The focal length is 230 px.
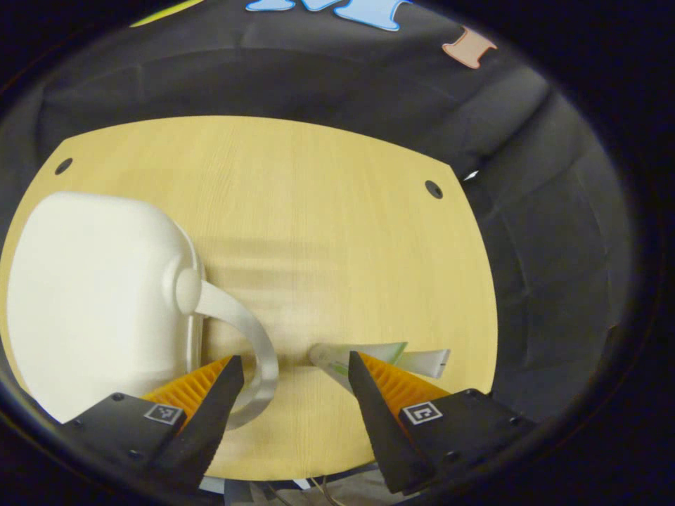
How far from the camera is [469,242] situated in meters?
0.53

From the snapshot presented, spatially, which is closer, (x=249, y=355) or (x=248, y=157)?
(x=249, y=355)

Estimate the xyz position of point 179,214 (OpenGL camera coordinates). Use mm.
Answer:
(-249, 74, -292)

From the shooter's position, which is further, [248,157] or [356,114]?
[356,114]

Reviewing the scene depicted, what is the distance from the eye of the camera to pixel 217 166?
357 millimetres

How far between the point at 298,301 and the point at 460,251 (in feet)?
1.38

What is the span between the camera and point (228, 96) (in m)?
0.49

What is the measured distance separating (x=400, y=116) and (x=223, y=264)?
2.663ft

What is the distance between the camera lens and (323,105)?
61.1 centimetres

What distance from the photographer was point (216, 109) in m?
0.53

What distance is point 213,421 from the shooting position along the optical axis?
61mm

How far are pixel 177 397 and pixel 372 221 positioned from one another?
419 millimetres

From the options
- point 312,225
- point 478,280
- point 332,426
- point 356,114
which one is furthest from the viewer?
point 356,114

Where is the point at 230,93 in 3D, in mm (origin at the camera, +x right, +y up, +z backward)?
(-303, 594, -484)

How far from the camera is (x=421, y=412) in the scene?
0.07 meters

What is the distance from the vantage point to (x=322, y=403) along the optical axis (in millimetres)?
258

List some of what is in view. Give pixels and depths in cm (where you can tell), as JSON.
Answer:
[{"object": "table", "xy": [304, 211], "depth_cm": 38.4}, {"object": "closed suitcase", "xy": [93, 295]}]

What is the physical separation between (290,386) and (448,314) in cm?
33.4
